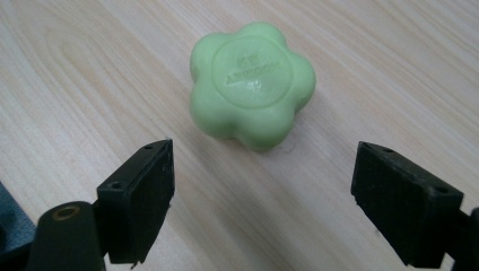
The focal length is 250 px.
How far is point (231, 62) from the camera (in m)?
0.116
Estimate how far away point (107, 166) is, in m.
0.135
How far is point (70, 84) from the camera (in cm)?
14.6
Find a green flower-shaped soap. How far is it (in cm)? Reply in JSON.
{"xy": [254, 79], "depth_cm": 11.4}
